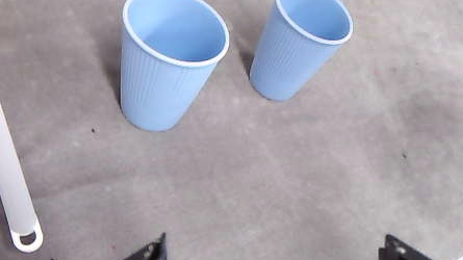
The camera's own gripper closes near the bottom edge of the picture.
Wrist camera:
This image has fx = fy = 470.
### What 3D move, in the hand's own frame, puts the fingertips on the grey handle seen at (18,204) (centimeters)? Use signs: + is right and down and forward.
[-18.2, 7.8, 19.0]

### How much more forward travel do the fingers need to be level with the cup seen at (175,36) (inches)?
12.5

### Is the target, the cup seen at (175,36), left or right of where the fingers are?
left

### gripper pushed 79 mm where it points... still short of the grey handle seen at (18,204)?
yep

